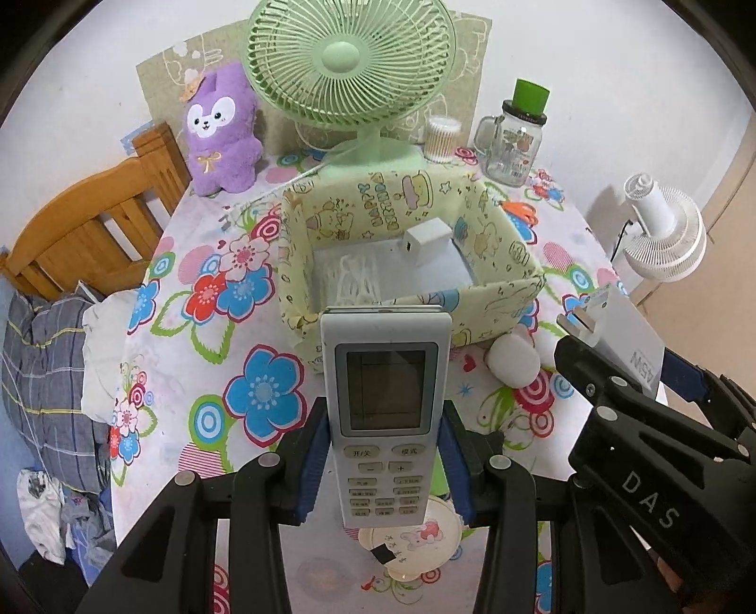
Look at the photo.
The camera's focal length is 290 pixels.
Does the white remote control measure wider than 6 cm across?

no

Let me check the distance from the white remote control at column 384, row 357 to the purple plush at column 224, row 148.

about 43.3 cm

